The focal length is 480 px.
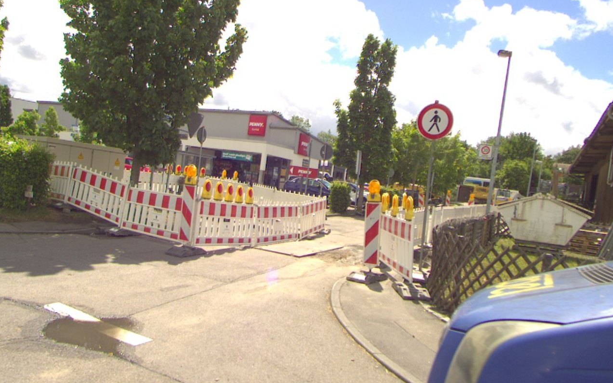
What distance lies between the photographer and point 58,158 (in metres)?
13.1

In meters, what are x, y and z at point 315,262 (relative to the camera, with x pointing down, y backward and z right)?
(1.40, -9.82, 0.16)

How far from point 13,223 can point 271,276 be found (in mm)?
6013

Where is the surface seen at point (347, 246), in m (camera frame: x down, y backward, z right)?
(1.39, -12.66, 1.06)

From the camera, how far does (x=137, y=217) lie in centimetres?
1219

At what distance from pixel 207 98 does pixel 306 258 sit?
6.00 metres

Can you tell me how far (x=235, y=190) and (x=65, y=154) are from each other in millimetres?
6788

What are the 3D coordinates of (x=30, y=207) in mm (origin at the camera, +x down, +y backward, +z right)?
(351, -10451, -6347)

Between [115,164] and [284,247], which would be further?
[115,164]

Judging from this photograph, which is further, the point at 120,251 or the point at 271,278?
the point at 120,251

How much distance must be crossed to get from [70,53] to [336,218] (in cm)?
1263

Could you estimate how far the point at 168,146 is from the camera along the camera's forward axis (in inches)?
485

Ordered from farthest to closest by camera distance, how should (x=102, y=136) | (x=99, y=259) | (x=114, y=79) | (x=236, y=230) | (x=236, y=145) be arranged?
(x=236, y=145)
(x=236, y=230)
(x=102, y=136)
(x=114, y=79)
(x=99, y=259)

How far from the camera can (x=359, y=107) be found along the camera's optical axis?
2607 cm

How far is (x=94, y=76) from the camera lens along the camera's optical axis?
10436 mm

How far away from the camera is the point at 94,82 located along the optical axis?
415 inches

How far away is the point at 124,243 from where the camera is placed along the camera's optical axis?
9325mm

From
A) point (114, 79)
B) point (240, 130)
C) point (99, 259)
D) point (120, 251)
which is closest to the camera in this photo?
point (99, 259)

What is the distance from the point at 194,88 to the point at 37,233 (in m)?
5.78

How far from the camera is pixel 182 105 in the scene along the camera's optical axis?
37.0ft

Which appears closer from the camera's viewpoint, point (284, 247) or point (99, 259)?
point (99, 259)

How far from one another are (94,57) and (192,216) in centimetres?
438

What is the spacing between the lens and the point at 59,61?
36.6 ft
